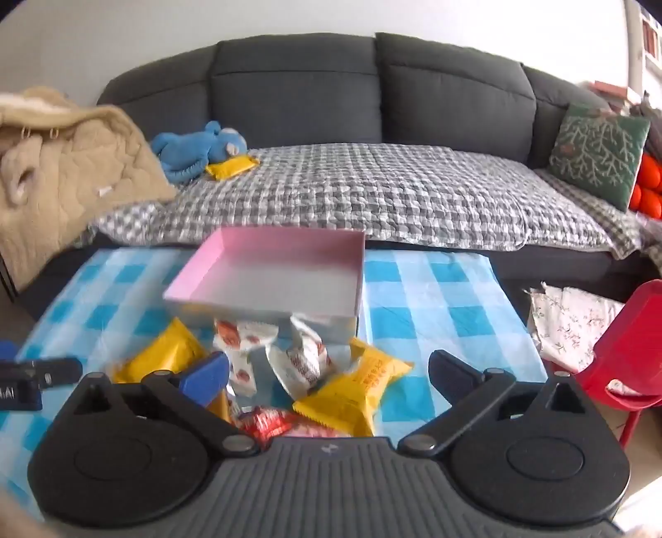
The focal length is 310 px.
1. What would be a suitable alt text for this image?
Gripper facing snack packets and an open box
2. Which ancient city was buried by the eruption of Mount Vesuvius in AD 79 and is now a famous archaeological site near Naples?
Pompeii
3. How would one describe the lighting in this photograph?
The scene is brightly lit, with the right edge appearing somewhat overexposed.
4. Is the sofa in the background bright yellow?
No, it is dark grey.
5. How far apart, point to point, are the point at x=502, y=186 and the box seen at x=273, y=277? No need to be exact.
~556 mm
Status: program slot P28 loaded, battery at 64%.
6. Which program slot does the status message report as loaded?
P28
